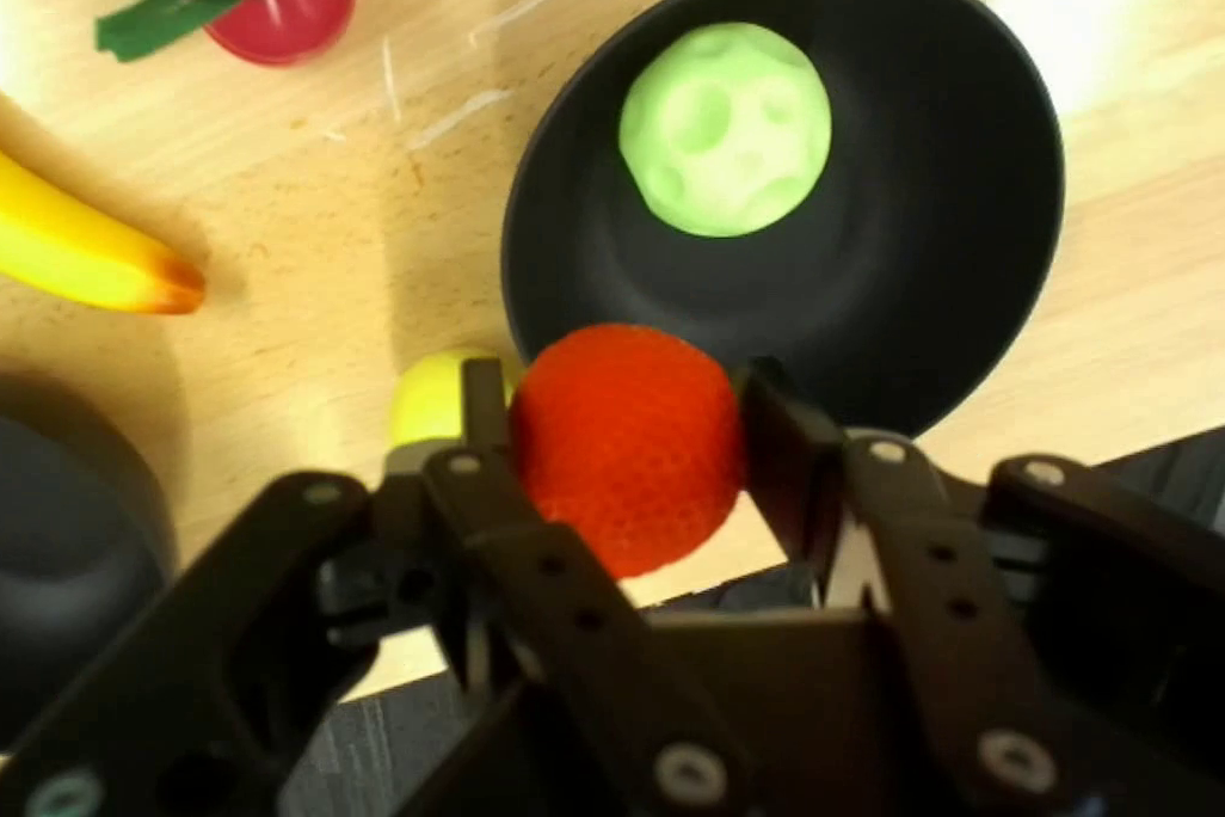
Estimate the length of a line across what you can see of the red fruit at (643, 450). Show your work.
Real span: about 4.3 cm
Endpoints: (536, 359), (724, 518)
Span in the image = sqrt((724 - 536)^2 + (518 - 359)^2) = 246 px
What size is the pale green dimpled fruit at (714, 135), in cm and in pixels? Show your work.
Real span: about 6.1 cm
Endpoints: (633, 176), (821, 82)
Span in the image = sqrt((821 - 633)^2 + (176 - 82)^2) = 210 px
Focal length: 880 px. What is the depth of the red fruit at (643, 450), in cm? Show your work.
Distance from the camera = focal length * real span / span in the image = 880 * 4.3 / 246 = 15.4 cm
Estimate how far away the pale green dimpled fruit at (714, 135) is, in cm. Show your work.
Distance from the camera = focal length * real span / span in the image = 880 * 6.1 / 210 = 25.6 cm
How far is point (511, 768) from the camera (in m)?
0.077
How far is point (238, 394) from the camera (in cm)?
36.3
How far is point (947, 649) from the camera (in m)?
0.083
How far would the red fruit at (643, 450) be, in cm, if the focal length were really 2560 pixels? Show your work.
Distance from the camera = focal length * real span / span in the image = 2560 * 4.3 / 246 = 44.7 cm
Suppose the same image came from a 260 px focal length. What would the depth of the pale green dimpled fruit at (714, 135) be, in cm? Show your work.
Distance from the camera = focal length * real span / span in the image = 260 * 6.1 / 210 = 7.6 cm
